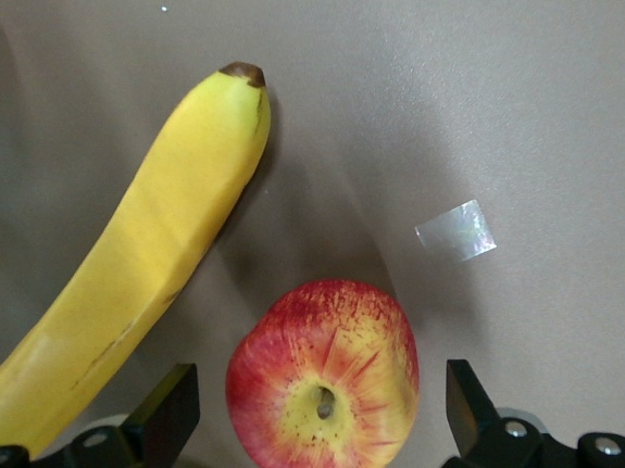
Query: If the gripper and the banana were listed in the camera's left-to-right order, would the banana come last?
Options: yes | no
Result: no
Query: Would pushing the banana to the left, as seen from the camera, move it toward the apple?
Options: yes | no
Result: no
